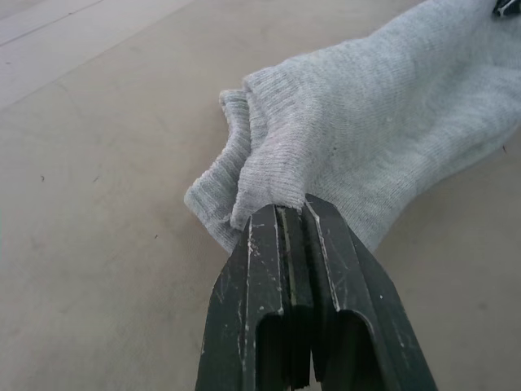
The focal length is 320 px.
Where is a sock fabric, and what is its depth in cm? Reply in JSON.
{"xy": [356, 124], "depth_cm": 11.5}
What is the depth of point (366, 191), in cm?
11.6
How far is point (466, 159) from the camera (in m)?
0.140
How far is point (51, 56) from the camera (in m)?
0.161
